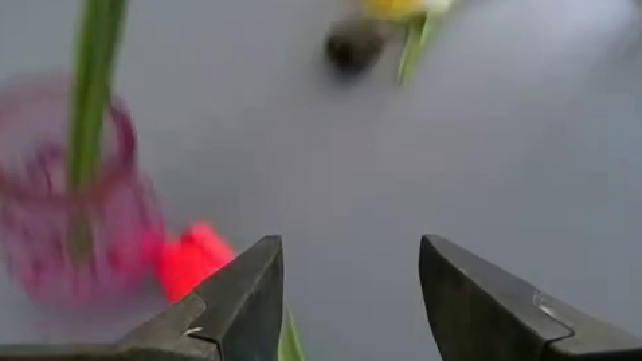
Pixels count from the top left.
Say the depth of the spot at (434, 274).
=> ~9.6 cm
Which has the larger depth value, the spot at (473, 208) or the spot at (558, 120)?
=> the spot at (558, 120)
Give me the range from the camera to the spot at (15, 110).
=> ~21.3 cm
